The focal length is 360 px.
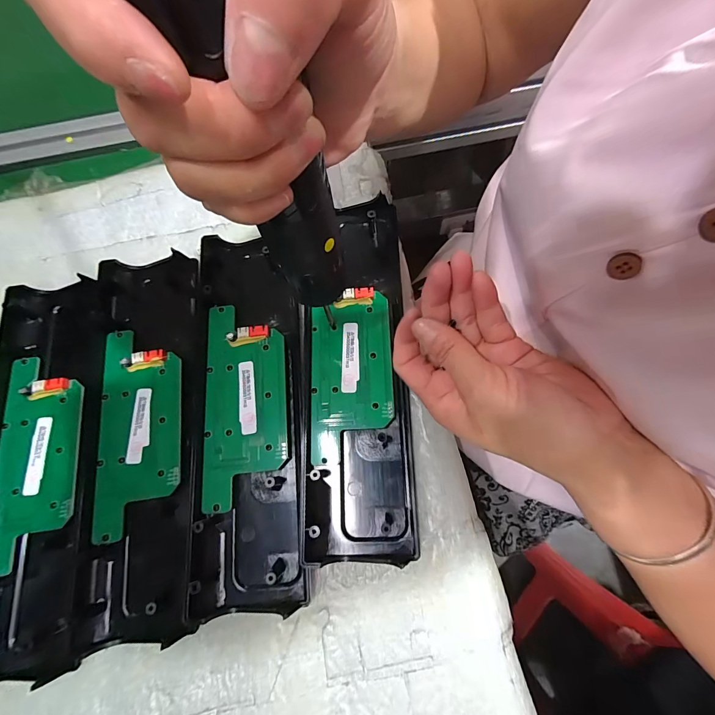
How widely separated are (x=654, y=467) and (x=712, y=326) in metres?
0.083

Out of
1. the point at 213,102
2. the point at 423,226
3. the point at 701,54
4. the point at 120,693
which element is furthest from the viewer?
the point at 423,226

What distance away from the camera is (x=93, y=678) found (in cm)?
20.5

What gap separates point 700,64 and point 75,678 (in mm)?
394

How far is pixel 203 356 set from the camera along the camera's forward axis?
0.251 m

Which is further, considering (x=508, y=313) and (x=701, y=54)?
(x=508, y=313)

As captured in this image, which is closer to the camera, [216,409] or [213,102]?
[213,102]

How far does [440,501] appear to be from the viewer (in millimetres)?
223

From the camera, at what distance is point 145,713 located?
20.1cm

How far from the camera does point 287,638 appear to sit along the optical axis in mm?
207

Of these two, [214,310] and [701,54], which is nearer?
[701,54]

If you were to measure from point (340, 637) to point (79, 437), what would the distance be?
0.209 m

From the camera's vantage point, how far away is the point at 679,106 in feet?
0.383

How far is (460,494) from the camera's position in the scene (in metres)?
0.224

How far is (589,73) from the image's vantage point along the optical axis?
142 millimetres

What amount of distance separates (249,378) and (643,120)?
0.758ft

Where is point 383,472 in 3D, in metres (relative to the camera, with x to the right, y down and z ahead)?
(0.017, 0.073, 0.228)

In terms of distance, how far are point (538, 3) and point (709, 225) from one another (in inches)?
6.90

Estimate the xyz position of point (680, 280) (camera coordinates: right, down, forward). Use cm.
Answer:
(11.6, -2.8, 12.9)

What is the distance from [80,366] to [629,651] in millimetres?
776

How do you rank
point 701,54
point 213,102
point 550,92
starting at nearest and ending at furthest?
1. point 213,102
2. point 701,54
3. point 550,92

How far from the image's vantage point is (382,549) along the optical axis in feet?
0.703

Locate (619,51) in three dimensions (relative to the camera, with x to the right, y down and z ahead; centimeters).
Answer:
(9.8, -11.4, 13.3)
